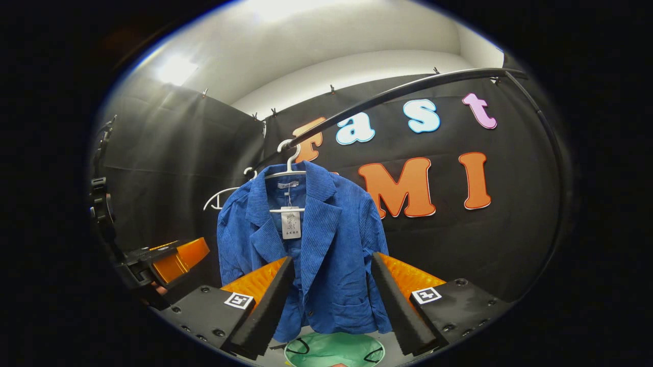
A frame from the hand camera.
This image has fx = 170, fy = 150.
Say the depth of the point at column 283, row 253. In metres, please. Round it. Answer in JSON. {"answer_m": 0.36}
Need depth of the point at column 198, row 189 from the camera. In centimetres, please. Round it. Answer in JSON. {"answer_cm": 76}
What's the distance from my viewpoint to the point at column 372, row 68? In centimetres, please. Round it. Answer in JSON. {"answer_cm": 110}
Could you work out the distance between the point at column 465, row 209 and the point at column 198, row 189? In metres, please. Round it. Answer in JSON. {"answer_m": 1.47}
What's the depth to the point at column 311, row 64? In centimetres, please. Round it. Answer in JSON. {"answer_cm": 151}
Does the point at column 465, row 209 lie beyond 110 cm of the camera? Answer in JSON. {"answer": false}
